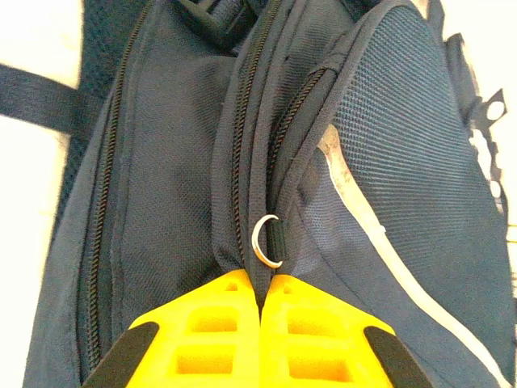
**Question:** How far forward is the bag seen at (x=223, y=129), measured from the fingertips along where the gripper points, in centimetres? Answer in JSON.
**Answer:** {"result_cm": 3.0}

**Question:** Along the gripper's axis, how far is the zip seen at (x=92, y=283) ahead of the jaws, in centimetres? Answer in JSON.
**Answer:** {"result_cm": 0.9}

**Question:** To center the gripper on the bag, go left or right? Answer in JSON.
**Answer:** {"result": "left"}

